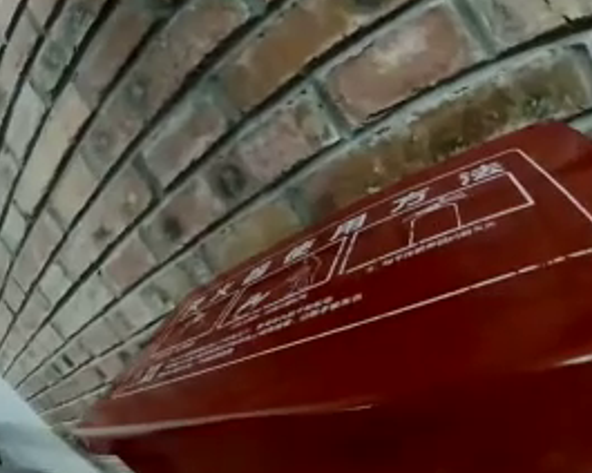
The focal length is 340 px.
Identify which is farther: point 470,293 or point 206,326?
point 206,326

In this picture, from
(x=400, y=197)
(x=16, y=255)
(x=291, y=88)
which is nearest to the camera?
(x=400, y=197)

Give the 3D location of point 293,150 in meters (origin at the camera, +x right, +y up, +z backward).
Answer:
(-0.001, 0.073, -0.296)

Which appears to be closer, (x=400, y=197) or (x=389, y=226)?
(x=389, y=226)

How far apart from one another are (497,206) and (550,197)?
0.02m

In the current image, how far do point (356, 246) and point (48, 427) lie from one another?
4.288 ft

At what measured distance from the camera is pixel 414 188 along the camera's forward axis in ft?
0.69

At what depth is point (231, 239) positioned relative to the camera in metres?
0.35

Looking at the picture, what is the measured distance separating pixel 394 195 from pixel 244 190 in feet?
0.50

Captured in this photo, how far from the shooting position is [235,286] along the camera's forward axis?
0.21 m

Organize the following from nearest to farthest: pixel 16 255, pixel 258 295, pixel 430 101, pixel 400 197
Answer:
pixel 258 295
pixel 400 197
pixel 430 101
pixel 16 255

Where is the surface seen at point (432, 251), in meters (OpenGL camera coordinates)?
(0.050, -0.004, -0.124)

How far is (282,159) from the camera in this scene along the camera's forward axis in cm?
30.1

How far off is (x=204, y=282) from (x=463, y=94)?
1.002 feet

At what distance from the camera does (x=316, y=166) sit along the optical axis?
29.4 centimetres

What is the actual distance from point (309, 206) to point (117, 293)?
0.31m

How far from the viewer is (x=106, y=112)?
0.34 m

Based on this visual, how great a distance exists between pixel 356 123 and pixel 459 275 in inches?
7.58

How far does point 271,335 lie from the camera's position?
130mm

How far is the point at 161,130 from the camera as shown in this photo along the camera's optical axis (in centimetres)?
32.7

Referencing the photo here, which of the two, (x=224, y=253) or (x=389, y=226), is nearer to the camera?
(x=389, y=226)

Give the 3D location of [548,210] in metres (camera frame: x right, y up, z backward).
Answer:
(0.095, 0.015, -0.119)

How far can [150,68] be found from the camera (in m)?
0.31
